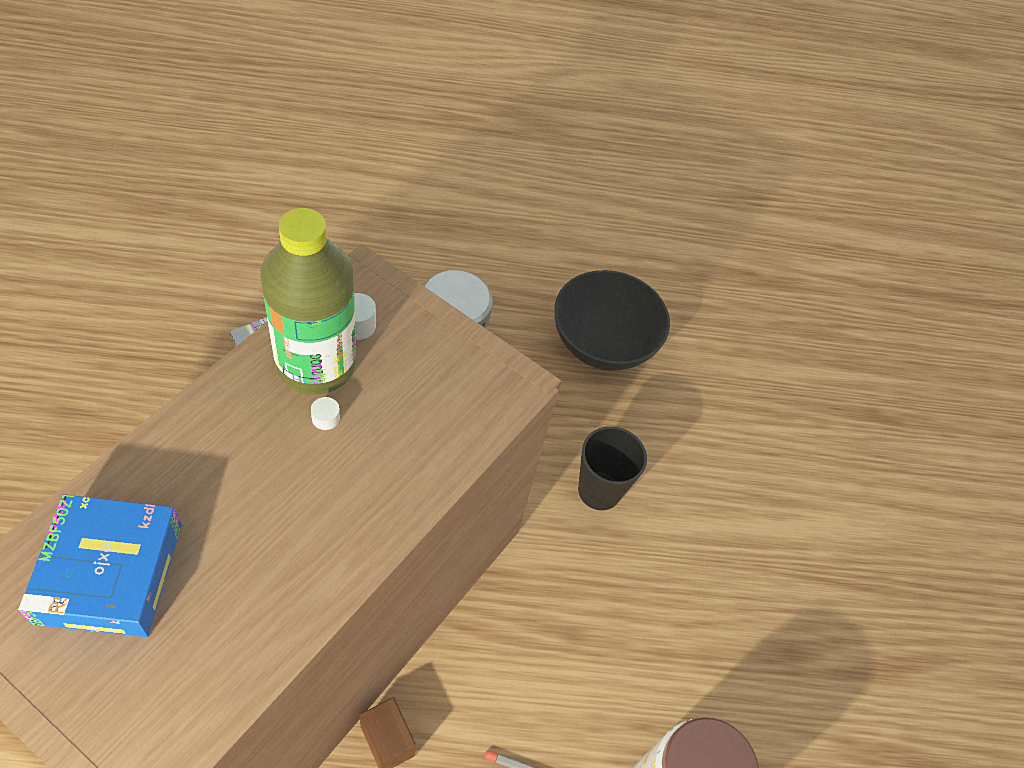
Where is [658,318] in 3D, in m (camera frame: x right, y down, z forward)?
(0.172, -0.077, 1.110)

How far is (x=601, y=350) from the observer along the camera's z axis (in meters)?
1.116

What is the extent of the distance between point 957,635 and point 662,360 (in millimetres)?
428

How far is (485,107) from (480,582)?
0.706m

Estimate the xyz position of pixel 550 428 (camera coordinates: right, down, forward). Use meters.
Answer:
(0.043, 0.050, 1.053)

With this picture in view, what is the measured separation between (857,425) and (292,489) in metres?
0.703

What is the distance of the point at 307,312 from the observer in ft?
2.107

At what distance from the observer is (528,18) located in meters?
1.459

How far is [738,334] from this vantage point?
3.801 ft

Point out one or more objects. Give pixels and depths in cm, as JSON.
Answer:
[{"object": "cap", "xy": [325, 413], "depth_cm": 70.4}, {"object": "box", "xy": [102, 566], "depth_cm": 60.5}]

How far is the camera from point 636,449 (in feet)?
3.180

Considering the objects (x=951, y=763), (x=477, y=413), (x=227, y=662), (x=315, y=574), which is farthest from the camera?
(x=951, y=763)

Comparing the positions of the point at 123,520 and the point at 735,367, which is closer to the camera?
the point at 123,520

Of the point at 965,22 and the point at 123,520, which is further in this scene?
the point at 965,22

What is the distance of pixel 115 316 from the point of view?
1.069 metres

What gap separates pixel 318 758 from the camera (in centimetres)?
81.0

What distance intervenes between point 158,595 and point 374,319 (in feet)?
0.860

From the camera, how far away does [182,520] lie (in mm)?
659
